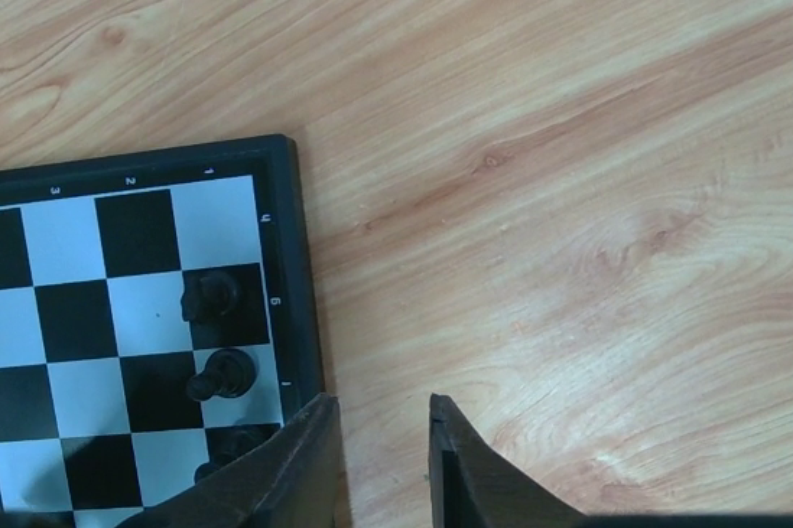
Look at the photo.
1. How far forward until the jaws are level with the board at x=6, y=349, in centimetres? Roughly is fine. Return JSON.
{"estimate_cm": 7}
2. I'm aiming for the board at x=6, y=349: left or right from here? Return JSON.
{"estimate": "left"}
